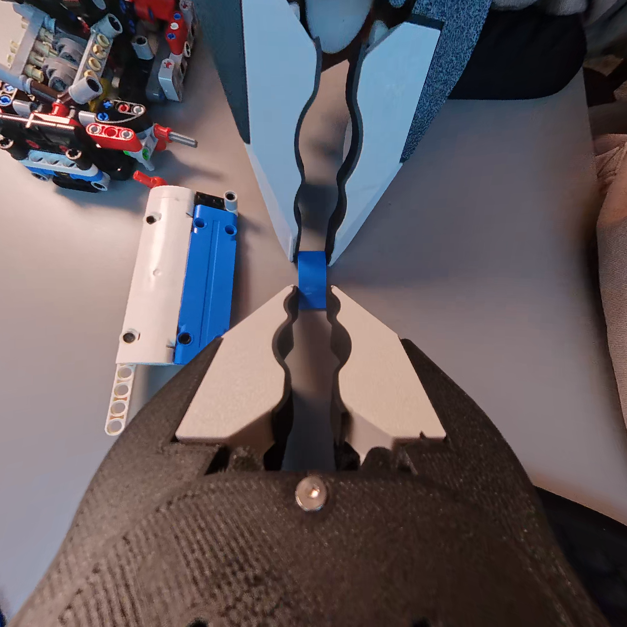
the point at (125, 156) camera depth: 0.15 meters
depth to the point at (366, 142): 0.11 meters
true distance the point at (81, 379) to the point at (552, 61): 0.37 meters
